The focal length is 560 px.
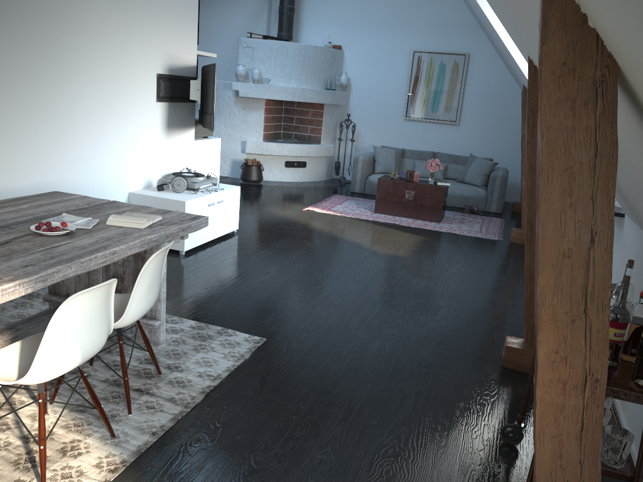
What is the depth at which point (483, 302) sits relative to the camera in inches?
181

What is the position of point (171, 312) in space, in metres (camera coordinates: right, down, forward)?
(-1.04, 0.49, 3.84)

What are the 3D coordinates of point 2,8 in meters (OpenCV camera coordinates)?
(-2.08, -1.51, 3.63)

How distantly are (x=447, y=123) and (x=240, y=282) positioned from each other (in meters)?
6.38

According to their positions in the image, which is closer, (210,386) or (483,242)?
(210,386)

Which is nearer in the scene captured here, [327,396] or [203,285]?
[327,396]

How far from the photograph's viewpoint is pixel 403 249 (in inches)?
236

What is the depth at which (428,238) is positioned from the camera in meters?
6.60

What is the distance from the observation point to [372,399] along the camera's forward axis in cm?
297

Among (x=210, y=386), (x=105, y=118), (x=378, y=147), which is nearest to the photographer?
(x=210, y=386)

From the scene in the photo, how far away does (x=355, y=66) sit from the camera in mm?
10031

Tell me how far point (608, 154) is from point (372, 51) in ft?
30.4

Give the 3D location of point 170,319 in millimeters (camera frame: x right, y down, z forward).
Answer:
(-1005, 524, 3706)

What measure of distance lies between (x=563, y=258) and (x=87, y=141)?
421cm

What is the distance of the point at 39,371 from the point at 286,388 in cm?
133

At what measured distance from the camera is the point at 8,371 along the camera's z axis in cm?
215

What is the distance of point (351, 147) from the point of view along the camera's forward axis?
32.7 ft

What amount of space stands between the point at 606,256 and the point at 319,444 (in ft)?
5.69

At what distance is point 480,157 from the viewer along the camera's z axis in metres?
9.66

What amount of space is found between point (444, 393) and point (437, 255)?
2943 millimetres

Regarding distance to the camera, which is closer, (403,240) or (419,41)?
(403,240)

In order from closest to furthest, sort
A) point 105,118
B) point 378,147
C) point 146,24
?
point 105,118 → point 146,24 → point 378,147

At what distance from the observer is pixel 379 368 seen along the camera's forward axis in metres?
3.32
